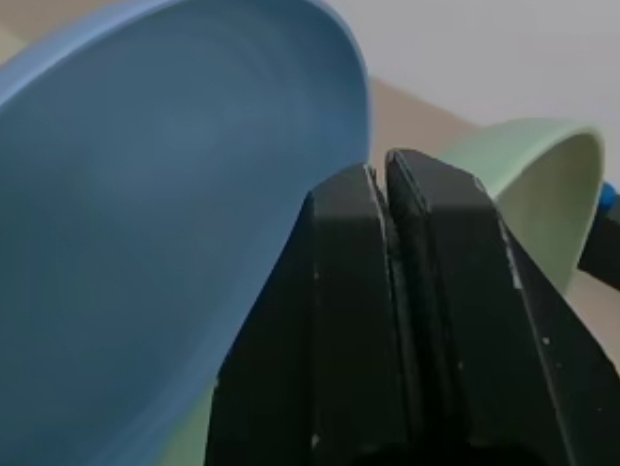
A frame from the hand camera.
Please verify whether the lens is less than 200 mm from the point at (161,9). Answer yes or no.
Yes
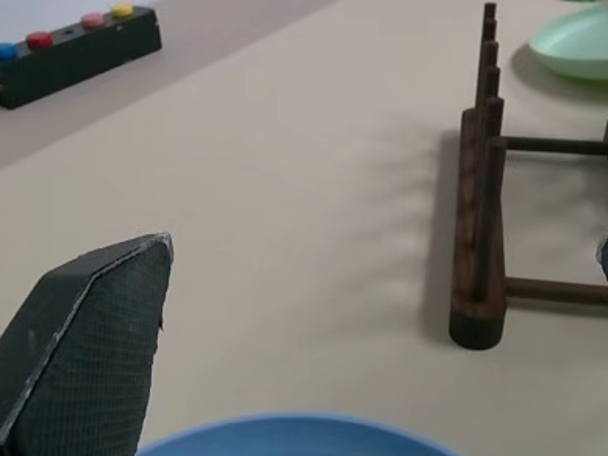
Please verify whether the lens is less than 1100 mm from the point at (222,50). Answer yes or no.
Yes
